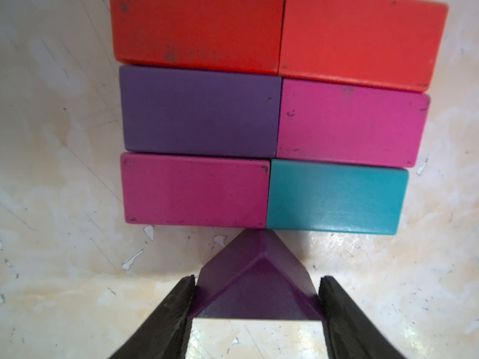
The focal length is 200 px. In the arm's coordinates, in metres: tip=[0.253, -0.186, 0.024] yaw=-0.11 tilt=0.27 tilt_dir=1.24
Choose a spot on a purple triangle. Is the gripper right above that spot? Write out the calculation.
Purple triangle: at (254, 267)
Where the gripper would land: (254, 289)
Error right in the picture: about 0.000 m
Error up in the picture: about 0.022 m
Picture right, in the arm's axes = (cos(yaw), sin(yaw)) = (cos(-0.11), sin(-0.11)) = (0.994, -0.110)
Picture up, in the arm's axes = (-sin(yaw), cos(yaw)) = (0.110, 0.994)
Move = error right * picture right + error up * picture up = 0.000 * (0.994, -0.110) + 0.022 * (0.110, 0.994) = (0.002, 0.022) m
Goal = tip + move = (0.253, -0.186) + (0.002, 0.022) = (0.255, -0.164) m
Distance to move = sqrt(0.002^2 + 0.022^2) = 0.022 m
Lined up (within 0.02 m)? 0.022 >= 0.02, so no
